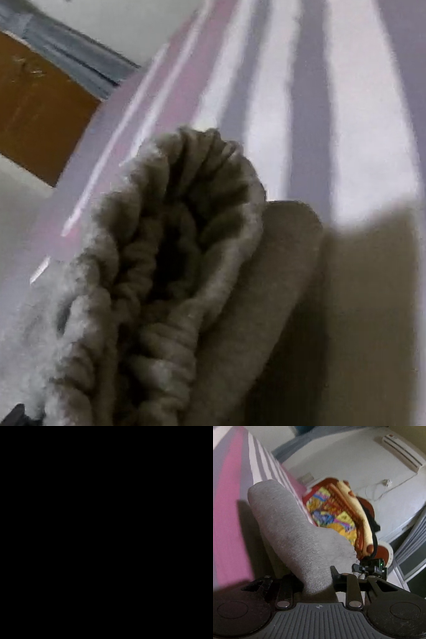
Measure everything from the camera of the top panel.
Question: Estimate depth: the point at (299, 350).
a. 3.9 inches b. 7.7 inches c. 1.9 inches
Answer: b

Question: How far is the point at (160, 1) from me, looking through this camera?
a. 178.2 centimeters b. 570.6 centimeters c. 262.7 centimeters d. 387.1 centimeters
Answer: a

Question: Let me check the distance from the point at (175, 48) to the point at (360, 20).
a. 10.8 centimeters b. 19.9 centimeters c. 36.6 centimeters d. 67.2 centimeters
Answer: d

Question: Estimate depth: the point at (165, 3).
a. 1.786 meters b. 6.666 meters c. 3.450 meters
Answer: a

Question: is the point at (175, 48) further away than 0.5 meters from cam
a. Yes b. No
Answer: a

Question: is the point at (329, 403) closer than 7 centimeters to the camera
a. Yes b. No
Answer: b

